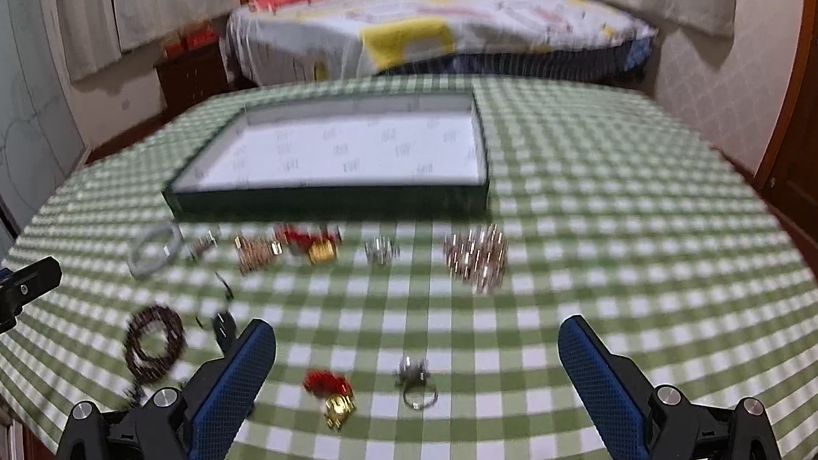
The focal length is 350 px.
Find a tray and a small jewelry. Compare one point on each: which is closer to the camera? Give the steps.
Tray: at (333, 163), depth ≈ 36.6 cm
Small jewelry: at (474, 260), depth ≈ 24.6 cm
Depths: 24.6 < 36.6
Answer: small jewelry
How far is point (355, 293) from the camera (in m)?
0.24
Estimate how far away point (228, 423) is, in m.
0.07
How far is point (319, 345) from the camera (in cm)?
20.8
